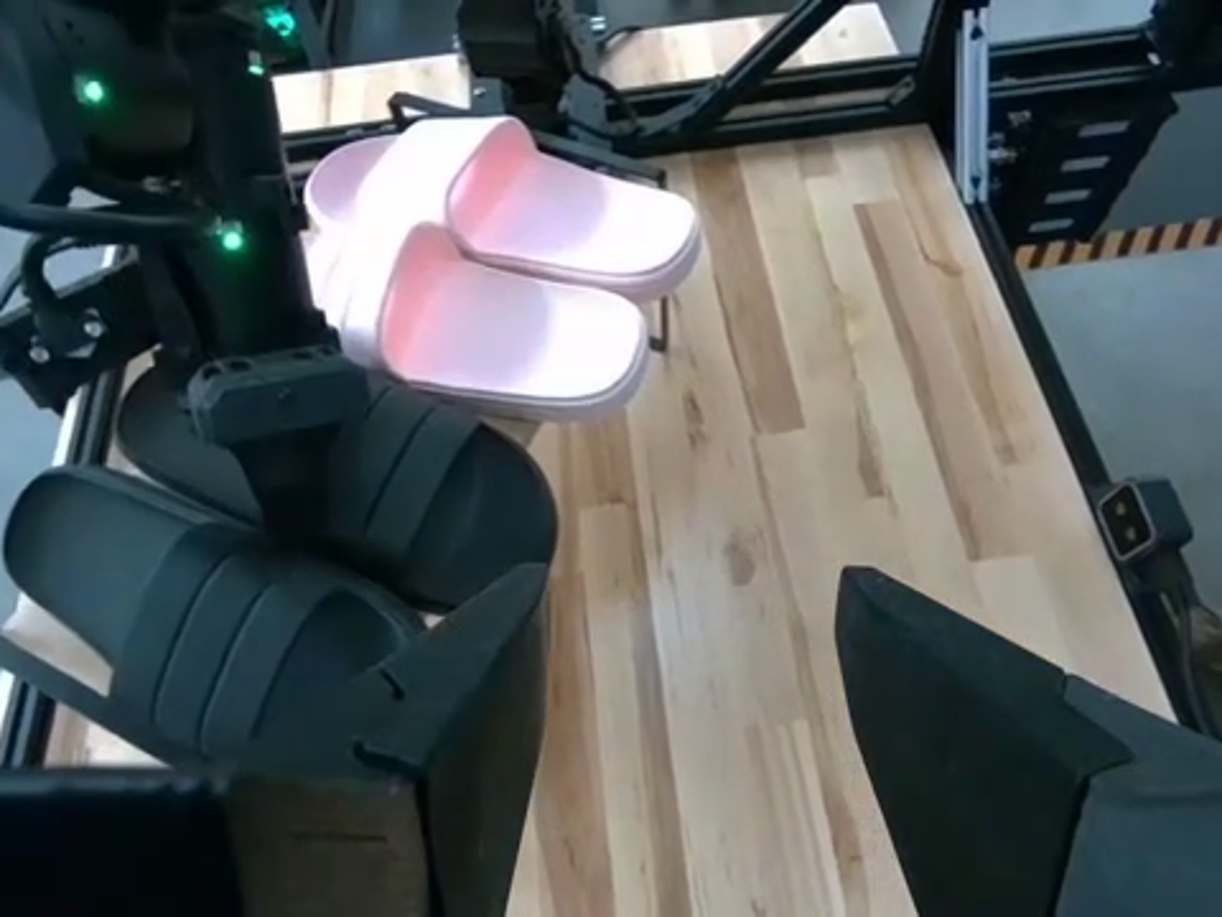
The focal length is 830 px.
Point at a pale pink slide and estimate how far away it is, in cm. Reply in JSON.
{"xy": [540, 217], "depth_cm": 50.5}
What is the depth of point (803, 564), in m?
0.583
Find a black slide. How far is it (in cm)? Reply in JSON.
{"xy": [439, 487], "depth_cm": 39.3}
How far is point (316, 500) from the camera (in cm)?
38.0
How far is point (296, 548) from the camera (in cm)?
39.1
